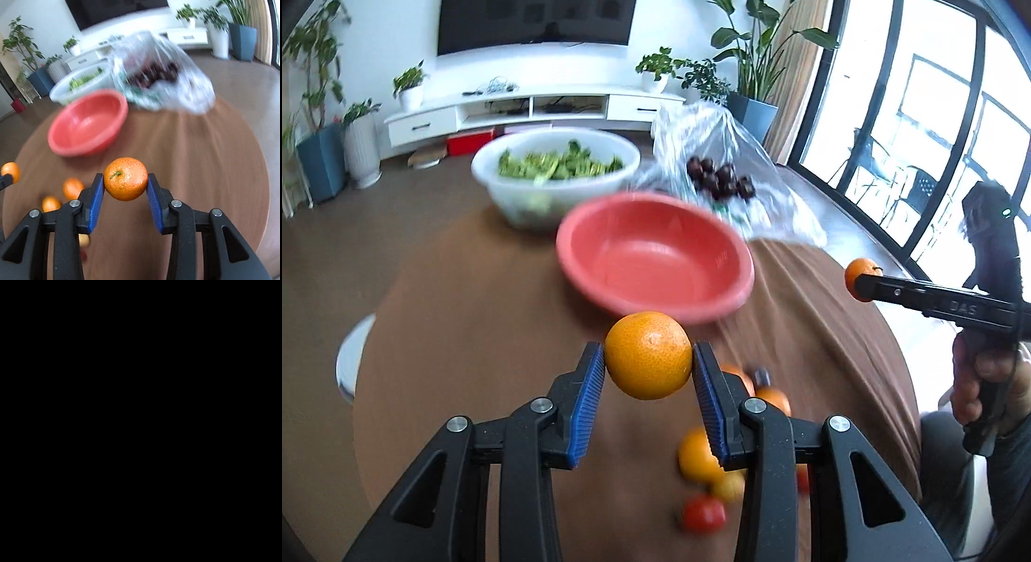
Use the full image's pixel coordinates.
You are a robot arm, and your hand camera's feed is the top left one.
Q: gripper aperture needed for the stemmed orange at [125, 179], in cm? Digits only.
A: 3.7
Q: Quick one: depth of the stemmed orange at [125, 179], in cm? Digits only.
A: 10.7
